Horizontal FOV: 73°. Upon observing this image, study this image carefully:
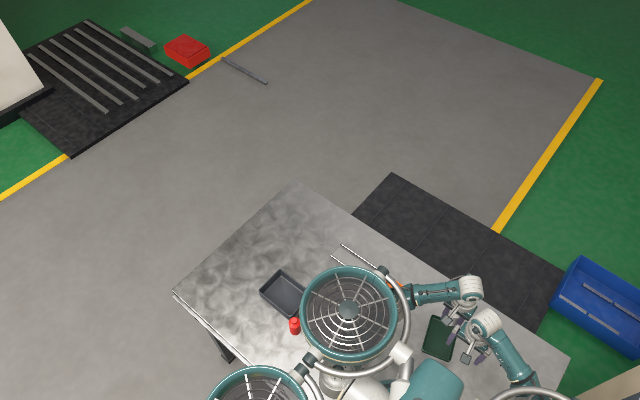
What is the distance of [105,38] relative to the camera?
4011mm

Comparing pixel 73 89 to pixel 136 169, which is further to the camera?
pixel 73 89

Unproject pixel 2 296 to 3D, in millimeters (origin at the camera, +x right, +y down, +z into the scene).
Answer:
(-1851, 563, 2527)

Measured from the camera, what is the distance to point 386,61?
3.82 m

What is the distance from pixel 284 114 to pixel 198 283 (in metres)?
2.05

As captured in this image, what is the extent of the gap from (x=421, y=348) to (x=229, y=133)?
2.33 meters

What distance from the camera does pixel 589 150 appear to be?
125.37 inches

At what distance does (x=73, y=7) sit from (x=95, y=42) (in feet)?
2.95

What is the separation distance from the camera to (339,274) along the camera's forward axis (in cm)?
111.5

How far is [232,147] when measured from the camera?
10.557 feet

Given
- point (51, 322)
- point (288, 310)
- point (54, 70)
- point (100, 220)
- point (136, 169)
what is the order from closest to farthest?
1. point (288, 310)
2. point (51, 322)
3. point (100, 220)
4. point (136, 169)
5. point (54, 70)

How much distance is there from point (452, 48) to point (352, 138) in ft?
4.83

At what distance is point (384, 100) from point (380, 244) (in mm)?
2050

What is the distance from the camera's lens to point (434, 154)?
3155 millimetres

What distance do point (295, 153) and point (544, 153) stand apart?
1.80m

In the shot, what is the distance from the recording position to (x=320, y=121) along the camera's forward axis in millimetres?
3373

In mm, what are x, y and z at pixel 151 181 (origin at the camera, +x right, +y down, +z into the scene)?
(-1179, -129, 3032)

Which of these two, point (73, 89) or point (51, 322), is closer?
point (51, 322)

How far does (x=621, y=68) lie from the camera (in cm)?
375.0

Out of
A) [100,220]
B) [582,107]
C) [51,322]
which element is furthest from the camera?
[582,107]

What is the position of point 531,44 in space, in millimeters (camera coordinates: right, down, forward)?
(1938, -1425, 3971)

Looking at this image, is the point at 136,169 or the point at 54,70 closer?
the point at 136,169

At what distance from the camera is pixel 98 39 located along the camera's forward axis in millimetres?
4003
